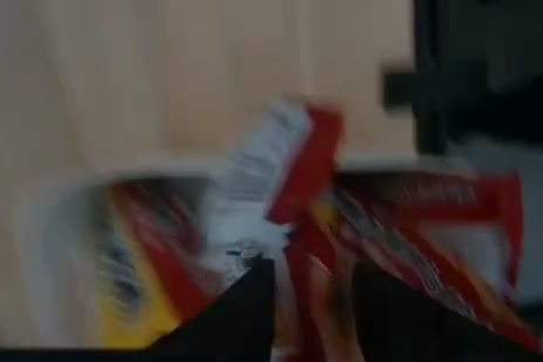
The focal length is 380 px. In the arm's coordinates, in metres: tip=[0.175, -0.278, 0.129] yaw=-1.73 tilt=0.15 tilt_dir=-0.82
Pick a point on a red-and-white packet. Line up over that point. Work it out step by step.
Red-and-white packet: pixel (300, 162)
Where the gripper would land: (309, 257)
Gap right in the image ≈ 0.000 m
Gap up in the image ≈ 0.029 m
Image right, in the arm's axes = (cos(yaw), sin(yaw)) = (cos(-1.73), sin(-1.73)) = (-0.159, -0.987)
Image up, in the arm's axes = (-sin(yaw), cos(yaw)) = (0.987, -0.159)
Move = gap right × image right + gap up × image up = 0.000 × (-0.159, -0.987) + 0.029 × (0.987, -0.159) = (0.029, -0.005) m
New position = tip + move = (0.175, -0.278) + (0.029, -0.005) = (0.204, -0.283) m
Distance to move = √(0.029² + (-0.005)²) = 0.029 m
Lined up before moving (within 0.02 m)? 0.029 ≥ 0.02, so no
